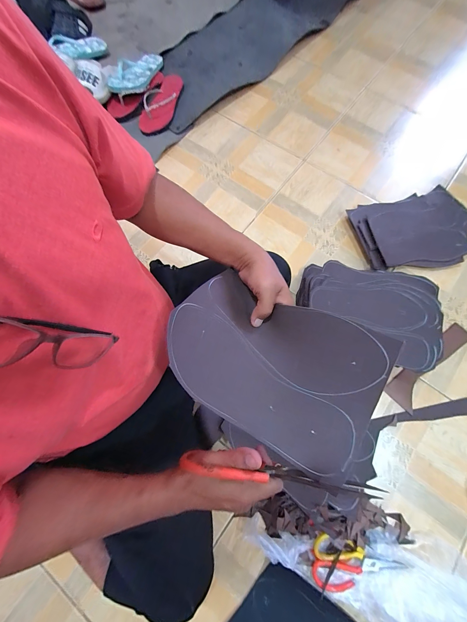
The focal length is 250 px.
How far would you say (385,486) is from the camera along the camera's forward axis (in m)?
0.55

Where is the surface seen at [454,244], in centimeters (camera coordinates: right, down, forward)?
(59.8, -18.1, 68.3)

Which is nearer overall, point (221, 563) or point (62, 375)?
point (62, 375)

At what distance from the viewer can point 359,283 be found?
23.59 inches

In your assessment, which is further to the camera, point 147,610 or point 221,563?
point 221,563

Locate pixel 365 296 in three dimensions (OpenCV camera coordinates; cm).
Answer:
(30.6, -3.4, 58.8)

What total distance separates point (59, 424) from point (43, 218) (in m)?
0.20

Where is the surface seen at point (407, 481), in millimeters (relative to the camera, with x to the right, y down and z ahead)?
(378, 371, 550)

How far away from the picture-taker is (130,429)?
1.374 feet

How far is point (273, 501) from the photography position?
1.708 ft

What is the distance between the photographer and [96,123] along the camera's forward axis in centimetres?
22.9

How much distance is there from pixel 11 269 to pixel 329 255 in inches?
27.30

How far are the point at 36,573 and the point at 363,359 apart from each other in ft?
2.43

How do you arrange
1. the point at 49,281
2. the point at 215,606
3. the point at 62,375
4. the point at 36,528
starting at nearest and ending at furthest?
the point at 49,281, the point at 62,375, the point at 36,528, the point at 215,606

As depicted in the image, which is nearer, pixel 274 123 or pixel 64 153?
pixel 64 153

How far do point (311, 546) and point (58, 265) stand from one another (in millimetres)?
650

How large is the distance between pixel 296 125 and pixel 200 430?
948mm

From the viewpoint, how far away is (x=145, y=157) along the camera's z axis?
351mm

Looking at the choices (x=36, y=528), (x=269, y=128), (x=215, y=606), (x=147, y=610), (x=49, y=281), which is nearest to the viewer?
(x=49, y=281)

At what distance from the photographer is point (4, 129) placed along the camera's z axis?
0.17m

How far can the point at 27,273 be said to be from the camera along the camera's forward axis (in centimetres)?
18.6

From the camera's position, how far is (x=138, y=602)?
405 millimetres

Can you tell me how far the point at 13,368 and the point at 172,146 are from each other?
871mm
